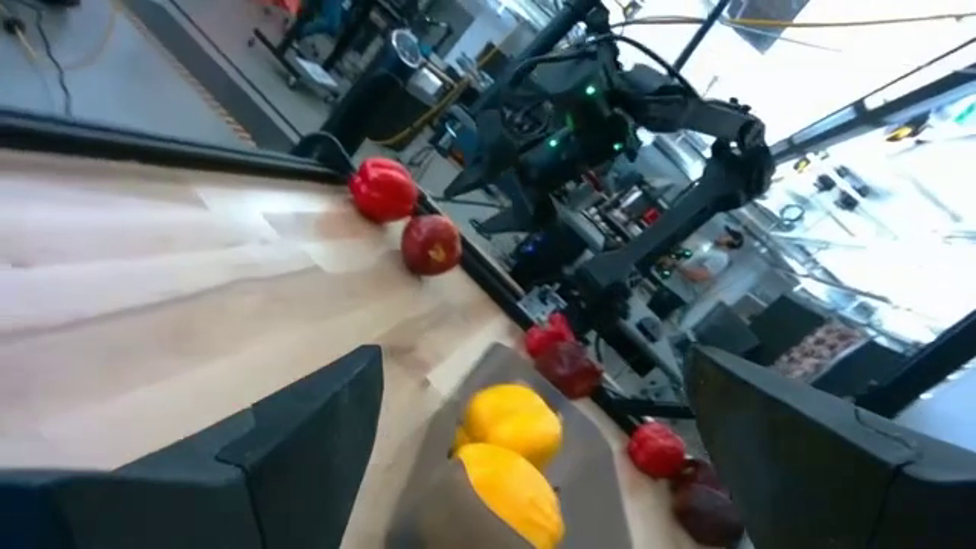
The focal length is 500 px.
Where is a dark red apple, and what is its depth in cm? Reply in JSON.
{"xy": [432, 237], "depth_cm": 60.1}
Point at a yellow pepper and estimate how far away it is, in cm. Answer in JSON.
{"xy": [510, 418], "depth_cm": 36.1}
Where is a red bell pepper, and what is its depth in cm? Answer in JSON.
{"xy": [385, 189], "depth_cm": 63.2}
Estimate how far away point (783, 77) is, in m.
3.605
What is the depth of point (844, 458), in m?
0.064
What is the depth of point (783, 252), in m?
5.104
